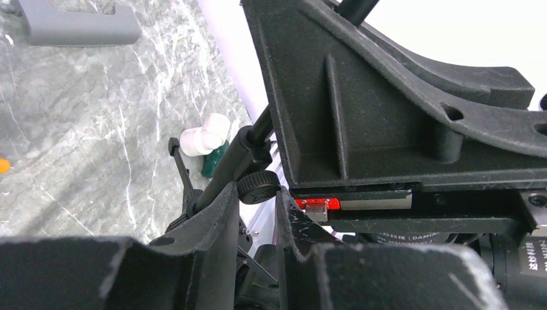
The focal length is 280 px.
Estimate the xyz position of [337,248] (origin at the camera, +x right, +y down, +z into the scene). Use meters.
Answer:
(0.009, 0.012, 0.037)

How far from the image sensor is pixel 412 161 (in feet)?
0.350

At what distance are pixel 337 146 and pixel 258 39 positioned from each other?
4.8cm

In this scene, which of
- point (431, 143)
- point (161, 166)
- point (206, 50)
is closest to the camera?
point (431, 143)

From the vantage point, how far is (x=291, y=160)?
11.5 cm

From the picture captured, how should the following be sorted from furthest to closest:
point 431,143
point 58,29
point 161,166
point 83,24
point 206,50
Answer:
point 206,50
point 161,166
point 83,24
point 58,29
point 431,143

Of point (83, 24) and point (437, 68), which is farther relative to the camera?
point (83, 24)

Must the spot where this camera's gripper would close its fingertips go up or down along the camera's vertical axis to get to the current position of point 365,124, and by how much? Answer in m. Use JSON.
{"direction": "up", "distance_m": 0.030}

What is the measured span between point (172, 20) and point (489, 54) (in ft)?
1.371

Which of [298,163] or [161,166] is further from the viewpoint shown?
[161,166]

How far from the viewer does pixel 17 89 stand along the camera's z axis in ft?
0.750

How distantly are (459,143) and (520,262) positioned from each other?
3.79 inches

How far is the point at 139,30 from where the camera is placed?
1.061 feet

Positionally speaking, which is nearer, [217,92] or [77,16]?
[77,16]

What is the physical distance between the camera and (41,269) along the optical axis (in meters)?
0.031

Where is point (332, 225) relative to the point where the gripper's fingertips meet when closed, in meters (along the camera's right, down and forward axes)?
(0.032, 0.012, -0.029)

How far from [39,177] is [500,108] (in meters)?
0.317

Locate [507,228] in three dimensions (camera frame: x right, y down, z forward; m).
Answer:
(0.090, 0.028, 0.106)

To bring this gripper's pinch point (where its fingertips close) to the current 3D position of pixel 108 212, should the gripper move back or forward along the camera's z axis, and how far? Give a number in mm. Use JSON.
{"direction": "forward", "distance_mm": 133}

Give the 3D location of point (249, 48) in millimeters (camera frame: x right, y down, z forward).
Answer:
(-39, -187, 478)

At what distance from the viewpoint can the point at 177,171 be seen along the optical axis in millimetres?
361

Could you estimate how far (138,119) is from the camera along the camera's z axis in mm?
320

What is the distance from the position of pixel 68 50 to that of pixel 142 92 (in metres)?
0.082

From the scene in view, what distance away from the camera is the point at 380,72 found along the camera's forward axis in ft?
0.302

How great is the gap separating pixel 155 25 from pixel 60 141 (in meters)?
0.188

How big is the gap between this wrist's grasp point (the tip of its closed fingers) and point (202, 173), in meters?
0.260

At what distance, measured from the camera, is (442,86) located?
0.357 feet
